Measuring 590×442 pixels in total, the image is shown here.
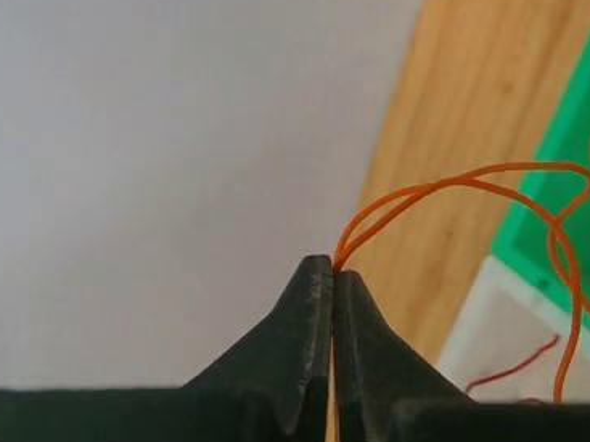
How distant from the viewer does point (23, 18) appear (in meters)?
0.36

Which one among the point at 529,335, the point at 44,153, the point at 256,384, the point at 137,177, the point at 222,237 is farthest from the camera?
the point at 222,237

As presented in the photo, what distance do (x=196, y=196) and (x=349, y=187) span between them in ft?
0.42

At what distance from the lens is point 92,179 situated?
0.42 meters

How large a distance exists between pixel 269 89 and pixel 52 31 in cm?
14.1

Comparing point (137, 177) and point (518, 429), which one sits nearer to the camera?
point (518, 429)

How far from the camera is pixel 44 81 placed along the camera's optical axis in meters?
0.38

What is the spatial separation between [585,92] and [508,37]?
0.451 feet

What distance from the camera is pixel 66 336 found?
1.513 ft

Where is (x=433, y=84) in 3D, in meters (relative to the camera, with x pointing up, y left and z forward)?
(0.095, -0.096, 0.474)

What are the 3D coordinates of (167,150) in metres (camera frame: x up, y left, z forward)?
(0.044, 0.078, 0.437)

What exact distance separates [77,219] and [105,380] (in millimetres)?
131

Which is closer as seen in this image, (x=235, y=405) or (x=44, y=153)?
(x=235, y=405)

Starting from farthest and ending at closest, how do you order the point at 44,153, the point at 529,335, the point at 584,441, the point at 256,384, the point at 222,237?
the point at 222,237 → the point at 44,153 → the point at 529,335 → the point at 256,384 → the point at 584,441

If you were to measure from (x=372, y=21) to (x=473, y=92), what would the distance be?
0.09m

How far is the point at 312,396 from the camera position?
0.265 ft

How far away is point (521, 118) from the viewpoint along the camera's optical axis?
1.367 feet

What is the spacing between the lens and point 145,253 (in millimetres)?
464

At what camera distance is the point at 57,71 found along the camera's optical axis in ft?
1.24

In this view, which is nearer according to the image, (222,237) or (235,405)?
(235,405)

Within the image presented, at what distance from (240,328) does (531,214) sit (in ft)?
0.92

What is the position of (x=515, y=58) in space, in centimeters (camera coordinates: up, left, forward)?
(10.1, -13.7, 41.9)

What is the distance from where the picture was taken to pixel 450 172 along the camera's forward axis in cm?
46.3
